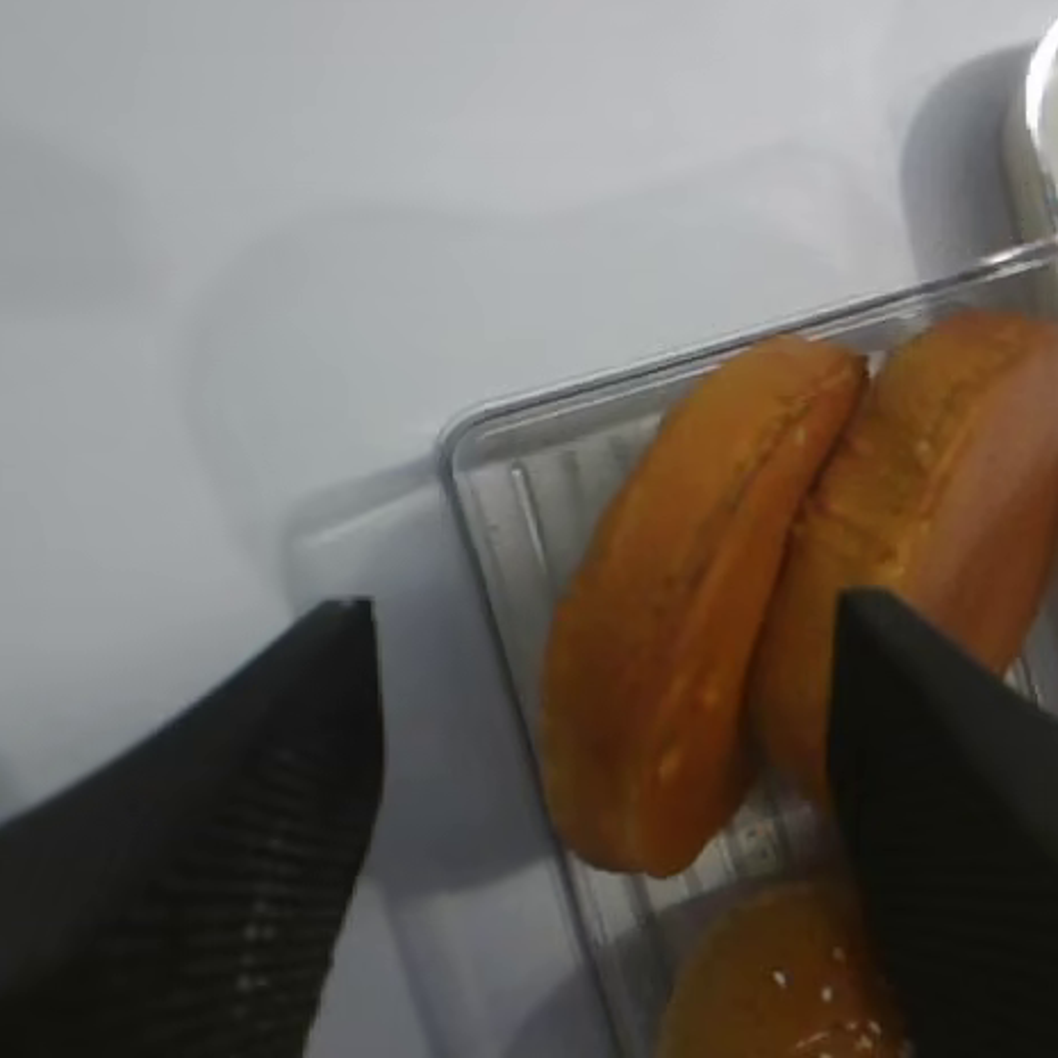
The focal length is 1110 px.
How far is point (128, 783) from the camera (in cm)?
7.9
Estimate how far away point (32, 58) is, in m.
0.220
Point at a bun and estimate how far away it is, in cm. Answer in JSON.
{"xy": [656, 620], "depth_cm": 15.3}
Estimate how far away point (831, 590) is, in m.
0.173
